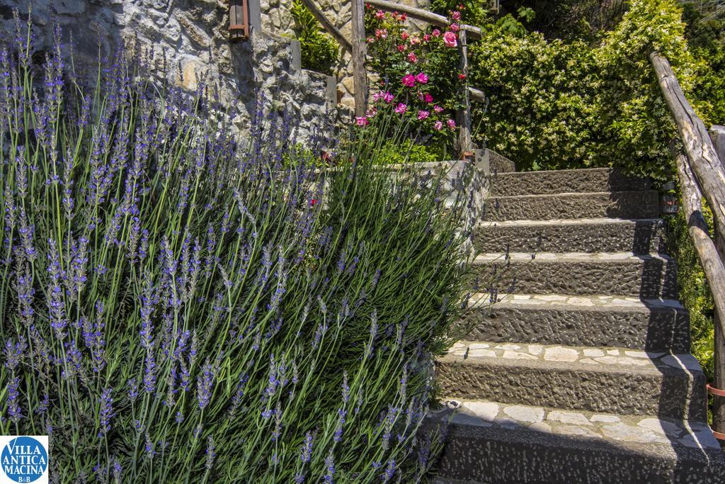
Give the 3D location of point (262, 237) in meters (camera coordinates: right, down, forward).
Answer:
(-0.33, -0.02, 1.74)

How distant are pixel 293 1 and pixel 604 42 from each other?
10.1 ft

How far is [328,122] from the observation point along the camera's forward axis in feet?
9.91

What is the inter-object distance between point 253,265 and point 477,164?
129 inches

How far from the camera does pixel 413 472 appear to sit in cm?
190

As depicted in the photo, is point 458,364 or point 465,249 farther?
point 465,249

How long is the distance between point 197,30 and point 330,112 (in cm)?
116

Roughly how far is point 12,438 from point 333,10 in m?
5.73

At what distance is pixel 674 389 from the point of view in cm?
229

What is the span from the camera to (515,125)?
6.01 meters

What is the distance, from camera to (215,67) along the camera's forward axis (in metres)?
3.30

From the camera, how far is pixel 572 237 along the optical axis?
359cm

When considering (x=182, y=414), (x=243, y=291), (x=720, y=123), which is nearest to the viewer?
(x=182, y=414)

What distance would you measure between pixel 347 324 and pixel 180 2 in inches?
91.0

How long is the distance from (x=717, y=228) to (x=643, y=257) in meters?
1.01

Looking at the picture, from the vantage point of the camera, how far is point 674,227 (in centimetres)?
384

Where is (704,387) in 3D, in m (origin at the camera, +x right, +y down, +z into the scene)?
(1.48, 0.63, 2.26)

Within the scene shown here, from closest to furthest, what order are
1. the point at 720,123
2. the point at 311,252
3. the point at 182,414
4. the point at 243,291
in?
the point at 182,414 < the point at 243,291 < the point at 311,252 < the point at 720,123

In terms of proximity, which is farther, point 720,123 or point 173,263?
point 720,123

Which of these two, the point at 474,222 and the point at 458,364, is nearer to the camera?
the point at 458,364

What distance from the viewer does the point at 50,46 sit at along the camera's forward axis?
238 cm

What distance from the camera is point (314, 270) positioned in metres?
2.16

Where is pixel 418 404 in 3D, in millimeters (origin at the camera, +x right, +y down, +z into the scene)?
(220, 634, 2043)
